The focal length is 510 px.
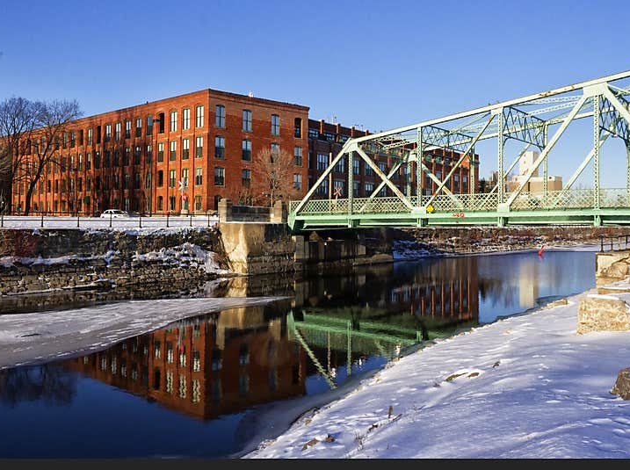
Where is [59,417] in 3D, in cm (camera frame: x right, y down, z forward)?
(-585, 418, 1137)

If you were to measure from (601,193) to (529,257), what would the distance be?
4601cm

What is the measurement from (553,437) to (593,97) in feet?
79.6

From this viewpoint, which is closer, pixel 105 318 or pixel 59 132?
pixel 105 318

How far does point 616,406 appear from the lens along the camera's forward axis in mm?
6922

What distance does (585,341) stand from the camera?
11.3 metres

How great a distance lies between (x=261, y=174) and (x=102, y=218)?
20.0 metres

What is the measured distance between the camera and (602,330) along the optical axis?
38.9 feet

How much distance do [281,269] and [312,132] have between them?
30.7m

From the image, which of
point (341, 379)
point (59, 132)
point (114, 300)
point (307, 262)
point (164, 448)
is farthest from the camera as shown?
point (59, 132)

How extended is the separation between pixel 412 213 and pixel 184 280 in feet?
56.2

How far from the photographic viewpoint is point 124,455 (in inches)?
374

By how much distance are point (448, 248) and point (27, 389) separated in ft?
216

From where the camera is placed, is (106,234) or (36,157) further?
(36,157)

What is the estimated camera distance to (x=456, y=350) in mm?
14291

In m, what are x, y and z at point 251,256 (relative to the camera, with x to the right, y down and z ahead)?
(-5.32, 1.76, 42.27)

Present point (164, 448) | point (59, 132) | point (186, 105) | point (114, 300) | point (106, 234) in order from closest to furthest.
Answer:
point (164, 448), point (114, 300), point (106, 234), point (186, 105), point (59, 132)

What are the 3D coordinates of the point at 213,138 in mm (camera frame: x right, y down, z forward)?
(-11359, -10763, 55801)

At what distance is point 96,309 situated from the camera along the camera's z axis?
24080mm

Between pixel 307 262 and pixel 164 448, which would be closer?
pixel 164 448

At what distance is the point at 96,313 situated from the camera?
912 inches

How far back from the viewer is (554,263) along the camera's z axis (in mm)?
59283

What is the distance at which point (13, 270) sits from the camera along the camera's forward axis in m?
28.9
